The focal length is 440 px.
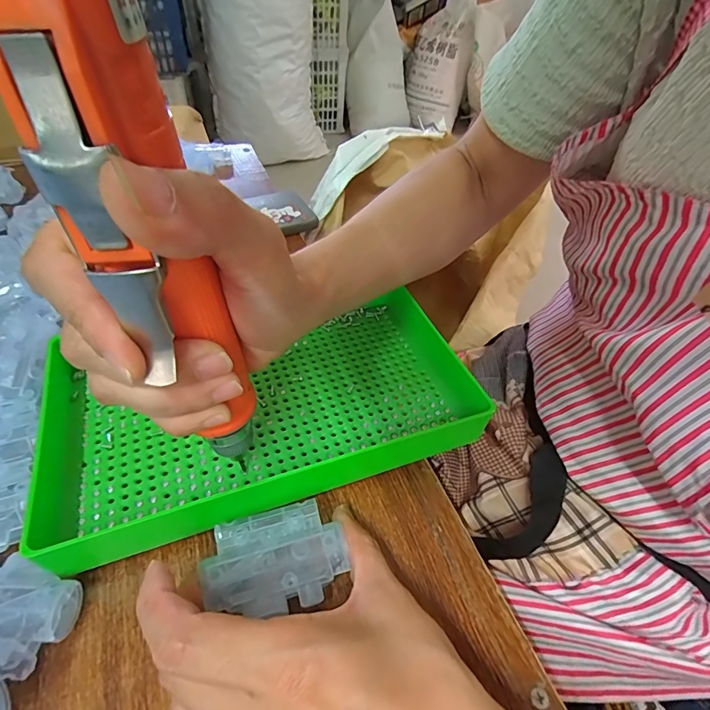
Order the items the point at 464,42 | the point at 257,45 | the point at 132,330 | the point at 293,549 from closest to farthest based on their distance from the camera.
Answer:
the point at 132,330 < the point at 293,549 < the point at 257,45 < the point at 464,42

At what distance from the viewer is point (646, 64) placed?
0.22m

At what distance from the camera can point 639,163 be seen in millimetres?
206

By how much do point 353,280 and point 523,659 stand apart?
0.20 meters

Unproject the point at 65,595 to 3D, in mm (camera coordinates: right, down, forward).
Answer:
(-131, 109, 197)

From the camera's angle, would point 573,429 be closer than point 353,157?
Yes

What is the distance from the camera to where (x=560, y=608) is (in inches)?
10.94

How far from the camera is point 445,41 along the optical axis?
211.8cm

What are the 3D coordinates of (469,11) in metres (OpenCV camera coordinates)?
(0.533, -1.607, 2.039)

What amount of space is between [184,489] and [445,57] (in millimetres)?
2500

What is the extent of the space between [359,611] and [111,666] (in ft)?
0.38

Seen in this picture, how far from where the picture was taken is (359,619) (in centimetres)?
17.3

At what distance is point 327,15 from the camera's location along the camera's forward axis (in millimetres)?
1950

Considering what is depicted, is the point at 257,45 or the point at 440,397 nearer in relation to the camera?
the point at 440,397

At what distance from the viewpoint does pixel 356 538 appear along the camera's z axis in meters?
0.21

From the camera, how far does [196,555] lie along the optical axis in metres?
0.23

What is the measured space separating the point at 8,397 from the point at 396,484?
0.23 meters

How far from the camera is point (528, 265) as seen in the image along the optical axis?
1.914ft

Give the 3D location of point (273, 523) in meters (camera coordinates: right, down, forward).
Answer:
(-0.040, 0.083, 0.216)

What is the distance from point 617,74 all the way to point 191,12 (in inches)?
84.06

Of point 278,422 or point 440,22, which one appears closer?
point 278,422

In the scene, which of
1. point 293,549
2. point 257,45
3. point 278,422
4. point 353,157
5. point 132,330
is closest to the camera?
point 132,330

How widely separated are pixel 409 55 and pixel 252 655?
2.69m
